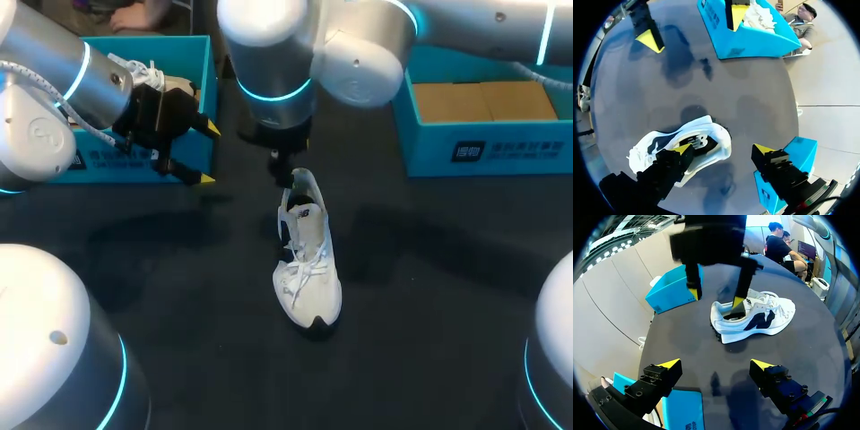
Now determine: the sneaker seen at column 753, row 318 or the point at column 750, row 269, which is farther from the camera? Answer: the sneaker seen at column 753, row 318
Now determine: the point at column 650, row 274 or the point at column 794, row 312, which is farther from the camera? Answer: the point at column 650, row 274
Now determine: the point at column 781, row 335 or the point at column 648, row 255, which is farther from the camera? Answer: the point at column 648, row 255
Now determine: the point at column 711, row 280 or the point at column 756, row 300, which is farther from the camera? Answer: the point at column 711, row 280
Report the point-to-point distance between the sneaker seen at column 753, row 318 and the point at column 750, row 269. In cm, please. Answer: Best guess: 12.8 centimeters.
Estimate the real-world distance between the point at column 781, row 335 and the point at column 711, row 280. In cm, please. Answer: Best guess: 51.5 centimeters.
